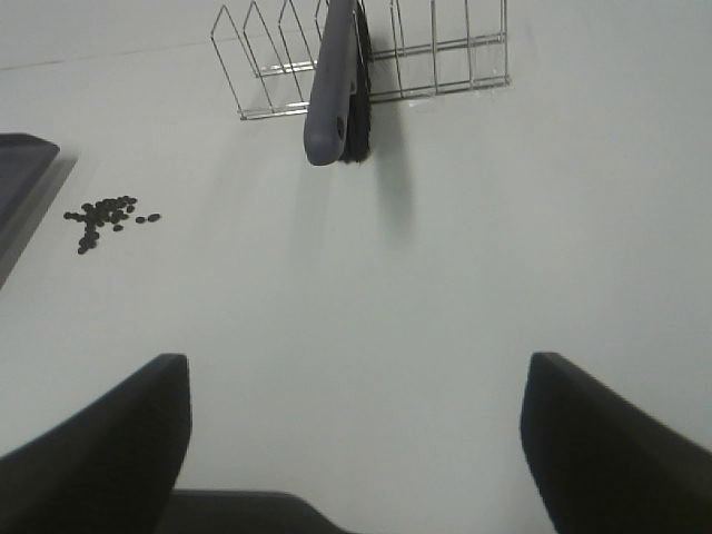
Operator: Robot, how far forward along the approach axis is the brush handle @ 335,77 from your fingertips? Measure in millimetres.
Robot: 353 millimetres
